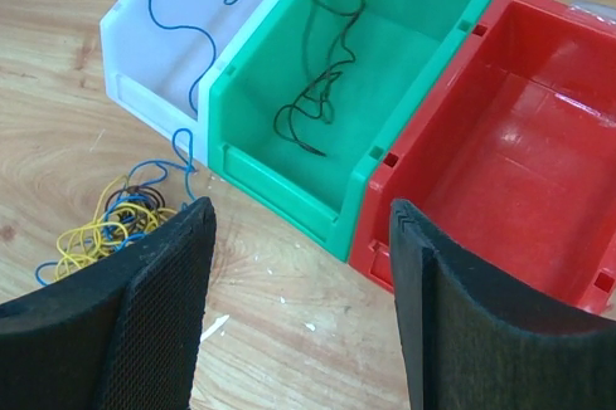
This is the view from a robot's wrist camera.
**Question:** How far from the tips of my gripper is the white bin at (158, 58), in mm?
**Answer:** 330 mm

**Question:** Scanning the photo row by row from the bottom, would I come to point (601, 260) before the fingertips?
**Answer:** yes

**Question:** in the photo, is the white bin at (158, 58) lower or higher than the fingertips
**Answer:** higher

